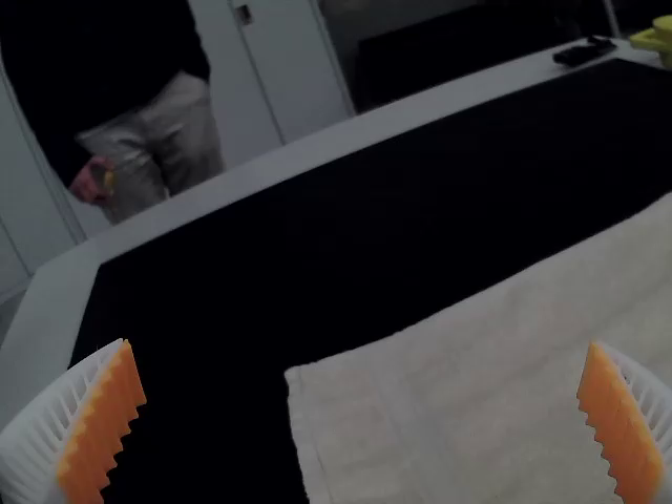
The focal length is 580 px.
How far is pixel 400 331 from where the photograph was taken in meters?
0.451

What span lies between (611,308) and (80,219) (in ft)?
11.886

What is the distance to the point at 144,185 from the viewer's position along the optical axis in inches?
52.45

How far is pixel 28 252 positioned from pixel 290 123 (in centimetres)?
202.8

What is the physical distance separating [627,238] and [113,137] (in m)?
1.171

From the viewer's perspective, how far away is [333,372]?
16.99 inches

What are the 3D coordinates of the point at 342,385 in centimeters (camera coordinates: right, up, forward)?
(-1.7, -9.0, 41.4)

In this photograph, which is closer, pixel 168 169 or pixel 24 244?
pixel 168 169

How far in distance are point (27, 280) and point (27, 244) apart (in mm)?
280

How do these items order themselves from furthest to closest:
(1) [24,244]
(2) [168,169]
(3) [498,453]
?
(1) [24,244]
(2) [168,169]
(3) [498,453]

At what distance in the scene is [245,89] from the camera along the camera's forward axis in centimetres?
339.3

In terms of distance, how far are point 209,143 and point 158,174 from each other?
155mm

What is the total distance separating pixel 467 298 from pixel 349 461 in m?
0.173

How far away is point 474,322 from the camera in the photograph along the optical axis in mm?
429

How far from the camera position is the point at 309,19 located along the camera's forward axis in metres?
3.297

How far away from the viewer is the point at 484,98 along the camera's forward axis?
0.968 meters

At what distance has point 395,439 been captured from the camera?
13.90 inches

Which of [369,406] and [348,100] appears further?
[348,100]

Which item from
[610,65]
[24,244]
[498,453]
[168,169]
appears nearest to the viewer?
[498,453]

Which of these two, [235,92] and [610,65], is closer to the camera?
[610,65]

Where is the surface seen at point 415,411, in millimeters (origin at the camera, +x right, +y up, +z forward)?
(32, -97, 369)

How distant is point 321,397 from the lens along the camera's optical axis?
16.09 inches

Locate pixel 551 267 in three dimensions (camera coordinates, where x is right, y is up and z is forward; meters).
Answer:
(0.152, -0.004, 0.454)
